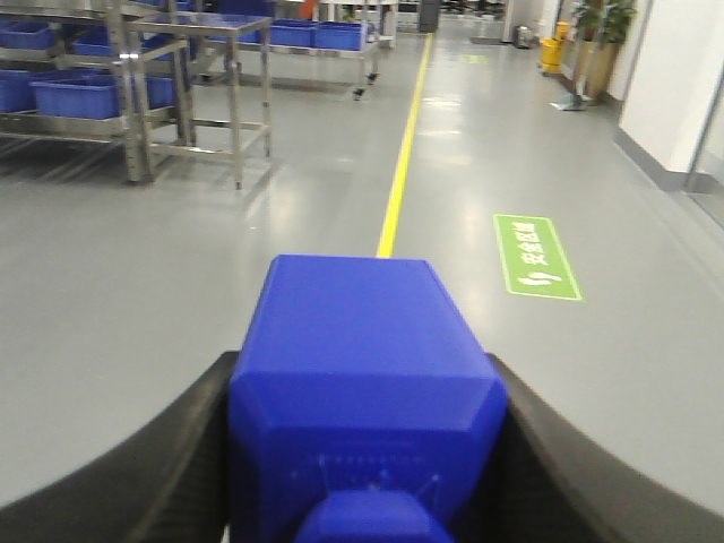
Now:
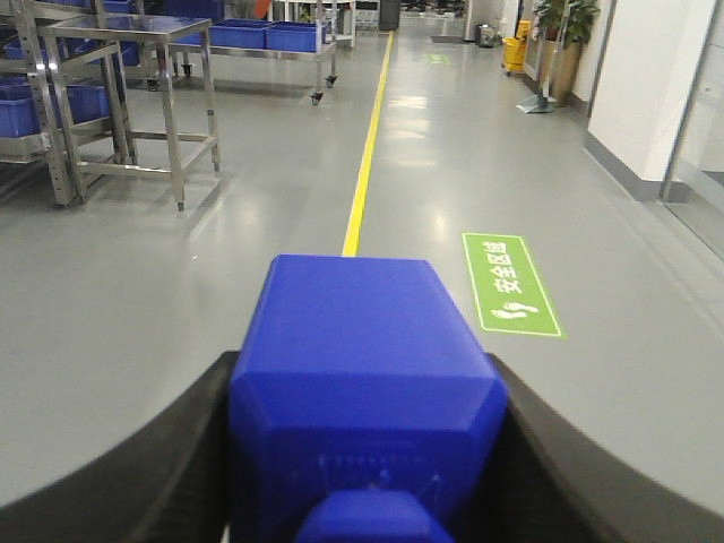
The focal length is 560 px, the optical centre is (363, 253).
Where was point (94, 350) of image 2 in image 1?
[173, 296]
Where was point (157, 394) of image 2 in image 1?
[228, 331]
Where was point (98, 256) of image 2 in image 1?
[170, 224]
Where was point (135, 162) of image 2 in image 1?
[195, 146]
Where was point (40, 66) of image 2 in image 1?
[124, 56]
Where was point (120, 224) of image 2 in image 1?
[186, 199]
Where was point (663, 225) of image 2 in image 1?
[686, 213]
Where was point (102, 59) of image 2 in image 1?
[172, 53]
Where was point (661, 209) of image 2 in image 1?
[684, 199]
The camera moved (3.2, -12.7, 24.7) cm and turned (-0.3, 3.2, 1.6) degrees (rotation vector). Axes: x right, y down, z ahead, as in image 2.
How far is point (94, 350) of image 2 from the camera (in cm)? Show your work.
Match in image 1: (173, 296)
Lens distortion: small
Without the rotation = (173, 296) rotated by (0.3, -3.2, -1.6) degrees = (139, 300)
Shift in y = 300 − 350 = -50 px
Pixels from centre = 300 − 253 = 47 px
Depth = (focal length × move down − pixels from centre × move ahead) ÷ shift = (560 × (-12.7) − 47 × 24.7) ÷ (-50) = (-7112 − 1160.9) ÷ (-50) = -8272.9 ÷ (-50) = 165.5 cm
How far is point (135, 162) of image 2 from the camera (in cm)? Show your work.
Match in image 1: (195, 146)
Lens distortion: small
Without the rotation = (195, 146) rotated by (0.3, -3.2, -1.6) degrees = (157, 146)
Shift in x = 157 − 135 = 22 px
Pixels from centre = 157 − 363 = -206 px
Depth = (focal length × move right − pixels from centre × move ahead) ÷ shift = (560 × 3.2 − (-206) × 24.7) ÷ 22 = (1792 − (-5088.2)) ÷ 22 = 6880.2 ÷ 22 = 312.7 cm
